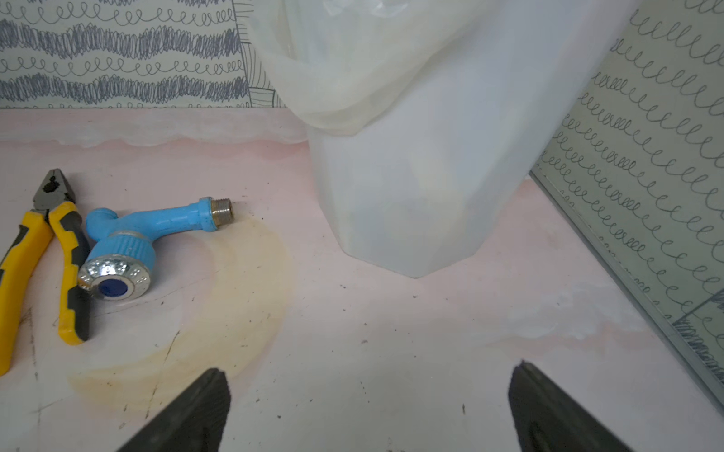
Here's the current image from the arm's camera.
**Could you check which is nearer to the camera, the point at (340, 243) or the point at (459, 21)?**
Looking at the point at (340, 243) and the point at (459, 21), what sits nearer the lens is the point at (459, 21).

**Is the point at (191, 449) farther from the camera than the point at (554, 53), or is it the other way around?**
Out of the point at (191, 449) and the point at (554, 53), the one further from the camera is the point at (554, 53).

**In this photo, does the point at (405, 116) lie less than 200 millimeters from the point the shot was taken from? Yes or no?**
Yes.

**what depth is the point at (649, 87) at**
As far as I can tell, the point at (649, 87) is 239 millimeters from the camera.

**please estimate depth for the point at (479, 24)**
Seen from the camera, the point at (479, 24) lies at a depth of 109 millimeters.

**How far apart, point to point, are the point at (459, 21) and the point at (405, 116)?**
In the real scene, the point at (459, 21) and the point at (405, 116) are separated by 51 millimeters, point to point.

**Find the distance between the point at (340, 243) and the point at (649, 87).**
distance from the point at (340, 243) to the point at (649, 87) is roughly 279 millimeters

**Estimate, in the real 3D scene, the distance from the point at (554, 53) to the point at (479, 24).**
The point at (479, 24) lies at a distance from the point at (554, 53) of about 34 millimeters.

